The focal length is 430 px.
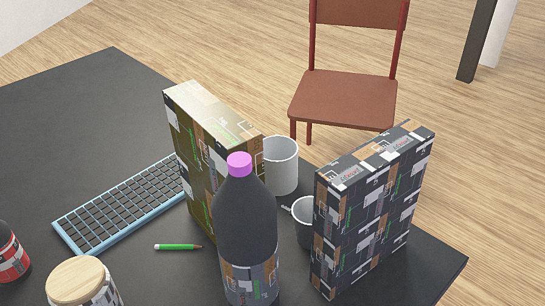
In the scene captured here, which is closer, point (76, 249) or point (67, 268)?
point (67, 268)

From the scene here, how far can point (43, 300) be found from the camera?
0.73 m

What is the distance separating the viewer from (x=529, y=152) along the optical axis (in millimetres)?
2262

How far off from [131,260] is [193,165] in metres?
0.23

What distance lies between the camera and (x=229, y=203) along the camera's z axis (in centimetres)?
53.2

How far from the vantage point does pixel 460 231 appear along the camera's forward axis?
186.3cm

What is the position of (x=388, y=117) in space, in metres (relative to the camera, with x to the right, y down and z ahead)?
(0.473, -0.145, 1.745)

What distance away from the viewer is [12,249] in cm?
71.9

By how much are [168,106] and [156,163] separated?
1.031 feet

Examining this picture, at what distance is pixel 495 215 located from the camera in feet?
6.33

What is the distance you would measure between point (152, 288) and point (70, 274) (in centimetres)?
15.3

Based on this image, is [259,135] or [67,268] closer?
[259,135]

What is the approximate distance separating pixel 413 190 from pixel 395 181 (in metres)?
0.08

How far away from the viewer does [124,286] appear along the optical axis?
744 millimetres

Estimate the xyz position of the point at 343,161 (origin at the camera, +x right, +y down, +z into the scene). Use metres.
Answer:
(0.099, 0.011, 0.592)

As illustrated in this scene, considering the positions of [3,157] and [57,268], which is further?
[3,157]

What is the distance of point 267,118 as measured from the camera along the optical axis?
256.6 cm
